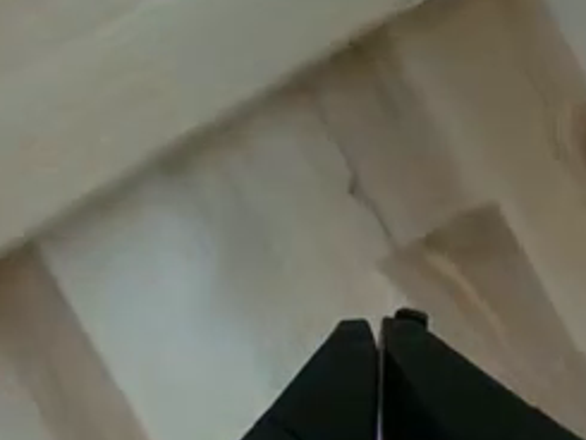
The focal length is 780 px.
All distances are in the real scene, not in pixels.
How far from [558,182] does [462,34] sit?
55 millimetres

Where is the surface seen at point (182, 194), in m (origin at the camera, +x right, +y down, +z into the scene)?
(-0.035, -0.008, 0.246)

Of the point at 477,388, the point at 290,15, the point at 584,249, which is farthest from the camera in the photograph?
the point at 584,249

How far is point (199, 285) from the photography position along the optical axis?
247mm

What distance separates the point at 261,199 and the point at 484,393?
170 mm

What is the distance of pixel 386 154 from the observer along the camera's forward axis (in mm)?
242

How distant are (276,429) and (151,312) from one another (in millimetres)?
182

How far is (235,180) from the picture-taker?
245 mm

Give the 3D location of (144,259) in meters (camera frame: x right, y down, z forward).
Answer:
(-0.047, 0.013, 0.248)

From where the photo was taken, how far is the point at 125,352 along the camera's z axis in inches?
9.81

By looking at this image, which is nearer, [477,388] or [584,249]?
[477,388]

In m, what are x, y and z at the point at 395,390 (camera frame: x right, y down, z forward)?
(0.011, 0.019, 0.086)

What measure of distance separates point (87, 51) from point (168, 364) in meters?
0.103

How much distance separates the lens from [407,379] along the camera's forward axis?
3.29 inches

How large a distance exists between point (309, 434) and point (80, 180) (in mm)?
149

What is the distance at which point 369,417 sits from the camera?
0.244ft

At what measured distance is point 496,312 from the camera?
24.2cm

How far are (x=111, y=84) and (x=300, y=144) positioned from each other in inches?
2.59

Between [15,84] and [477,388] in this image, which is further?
[15,84]

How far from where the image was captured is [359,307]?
245 millimetres

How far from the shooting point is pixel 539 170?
0.239 metres

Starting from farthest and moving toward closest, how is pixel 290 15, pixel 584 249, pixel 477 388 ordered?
pixel 584 249
pixel 290 15
pixel 477 388
